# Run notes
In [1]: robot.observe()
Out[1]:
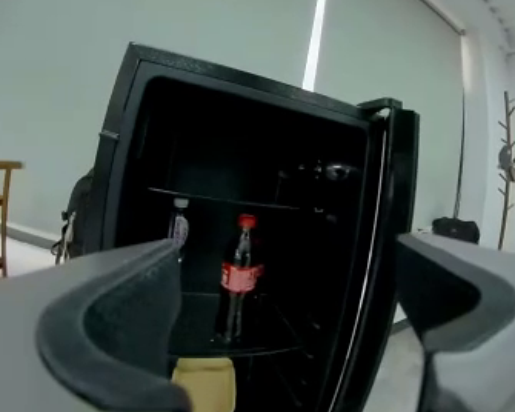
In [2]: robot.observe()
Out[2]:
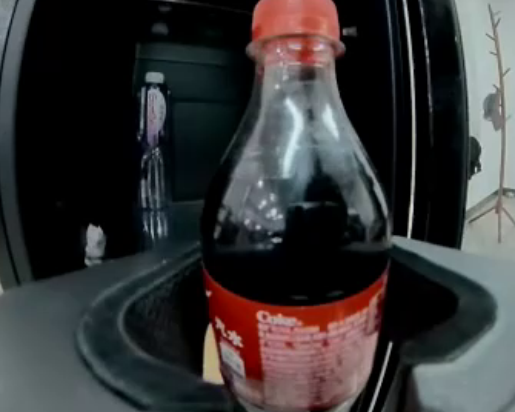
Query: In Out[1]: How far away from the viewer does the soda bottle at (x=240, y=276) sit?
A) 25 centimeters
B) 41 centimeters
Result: B
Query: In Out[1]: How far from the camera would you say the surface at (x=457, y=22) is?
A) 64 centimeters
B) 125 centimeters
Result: B
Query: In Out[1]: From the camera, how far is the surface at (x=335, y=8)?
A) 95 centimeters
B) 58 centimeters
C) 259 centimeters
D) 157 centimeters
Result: A
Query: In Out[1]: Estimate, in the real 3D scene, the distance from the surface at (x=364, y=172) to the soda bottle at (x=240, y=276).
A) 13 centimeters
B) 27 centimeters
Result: B
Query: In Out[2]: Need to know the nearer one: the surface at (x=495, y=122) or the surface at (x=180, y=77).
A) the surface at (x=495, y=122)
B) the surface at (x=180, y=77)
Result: B
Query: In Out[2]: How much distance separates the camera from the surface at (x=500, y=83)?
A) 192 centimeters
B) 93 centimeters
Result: B
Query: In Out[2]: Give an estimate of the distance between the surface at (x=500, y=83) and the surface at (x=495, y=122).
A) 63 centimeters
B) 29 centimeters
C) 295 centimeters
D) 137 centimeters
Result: B
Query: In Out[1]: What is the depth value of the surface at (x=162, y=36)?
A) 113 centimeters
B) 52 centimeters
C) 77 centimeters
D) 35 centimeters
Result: C
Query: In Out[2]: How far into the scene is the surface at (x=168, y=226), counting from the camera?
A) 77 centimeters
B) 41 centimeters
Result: B
